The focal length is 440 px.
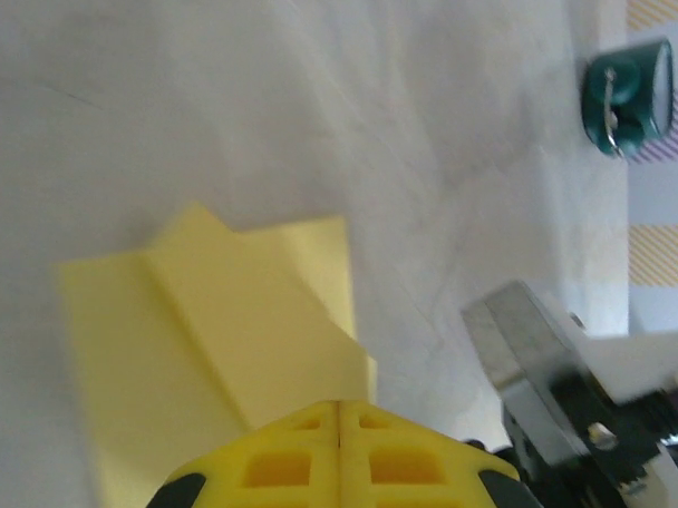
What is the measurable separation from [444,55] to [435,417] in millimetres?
181

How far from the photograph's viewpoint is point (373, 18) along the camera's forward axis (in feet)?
0.58

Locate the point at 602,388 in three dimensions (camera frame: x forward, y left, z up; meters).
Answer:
(0.105, -0.064, -0.033)

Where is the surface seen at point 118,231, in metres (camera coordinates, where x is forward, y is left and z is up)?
(0.106, 0.054, 0.006)

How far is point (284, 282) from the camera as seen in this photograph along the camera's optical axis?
5.48 inches

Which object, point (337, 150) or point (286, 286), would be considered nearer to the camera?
point (286, 286)

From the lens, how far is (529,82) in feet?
0.99

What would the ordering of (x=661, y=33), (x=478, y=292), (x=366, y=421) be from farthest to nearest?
(x=661, y=33) → (x=478, y=292) → (x=366, y=421)

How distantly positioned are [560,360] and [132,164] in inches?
4.62

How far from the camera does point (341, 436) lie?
0.07 m

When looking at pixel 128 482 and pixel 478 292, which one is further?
pixel 478 292

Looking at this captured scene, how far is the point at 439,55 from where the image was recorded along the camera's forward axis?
214mm

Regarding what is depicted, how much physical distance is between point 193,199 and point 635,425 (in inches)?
4.97

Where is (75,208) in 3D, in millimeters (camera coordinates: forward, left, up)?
(99, 60, 10)

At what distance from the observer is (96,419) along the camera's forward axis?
10.3cm

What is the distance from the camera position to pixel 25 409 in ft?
0.30

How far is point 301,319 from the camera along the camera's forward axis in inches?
5.66

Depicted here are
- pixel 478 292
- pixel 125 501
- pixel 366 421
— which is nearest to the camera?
pixel 366 421

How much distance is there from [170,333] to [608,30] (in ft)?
1.80

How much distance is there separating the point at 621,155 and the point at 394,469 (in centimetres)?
42.1

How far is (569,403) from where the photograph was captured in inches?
4.20

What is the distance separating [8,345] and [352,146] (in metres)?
0.12
